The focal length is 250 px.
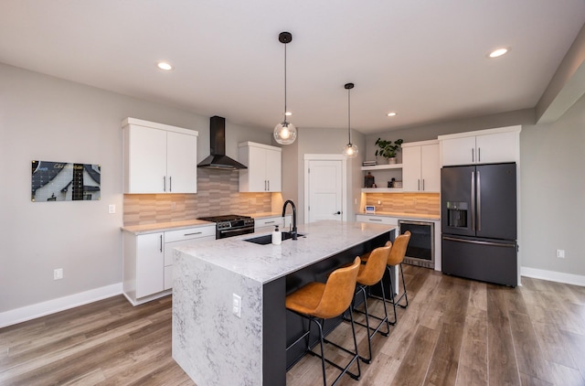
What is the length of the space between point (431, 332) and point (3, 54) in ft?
16.3

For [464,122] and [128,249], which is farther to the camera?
[464,122]

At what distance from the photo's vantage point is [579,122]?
358 cm

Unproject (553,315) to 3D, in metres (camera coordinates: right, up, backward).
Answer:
(2.91, -1.36, -2.79)

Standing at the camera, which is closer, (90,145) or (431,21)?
(431,21)

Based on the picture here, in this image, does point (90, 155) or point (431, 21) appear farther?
point (90, 155)

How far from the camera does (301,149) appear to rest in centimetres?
506

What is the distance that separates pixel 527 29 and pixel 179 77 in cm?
333

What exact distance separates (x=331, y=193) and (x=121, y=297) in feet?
12.5

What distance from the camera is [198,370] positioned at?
183 cm

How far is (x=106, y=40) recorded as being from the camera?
2.19 metres

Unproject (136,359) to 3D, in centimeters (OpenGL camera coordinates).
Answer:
(-131, -140, -209)

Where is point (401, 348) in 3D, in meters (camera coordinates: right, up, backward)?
(0.98, -1.39, -2.25)

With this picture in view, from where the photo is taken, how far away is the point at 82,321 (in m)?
2.69

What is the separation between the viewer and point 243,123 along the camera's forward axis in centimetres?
489

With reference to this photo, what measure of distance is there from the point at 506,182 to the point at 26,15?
551cm

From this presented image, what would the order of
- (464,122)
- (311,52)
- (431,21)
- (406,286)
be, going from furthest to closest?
(464,122)
(406,286)
(311,52)
(431,21)

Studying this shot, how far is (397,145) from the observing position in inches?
207

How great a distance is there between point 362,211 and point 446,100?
8.75ft

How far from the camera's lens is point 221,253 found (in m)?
1.90

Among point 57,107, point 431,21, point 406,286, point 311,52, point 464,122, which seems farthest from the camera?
point 464,122

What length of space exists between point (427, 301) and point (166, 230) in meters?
3.47

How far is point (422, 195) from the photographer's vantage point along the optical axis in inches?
198
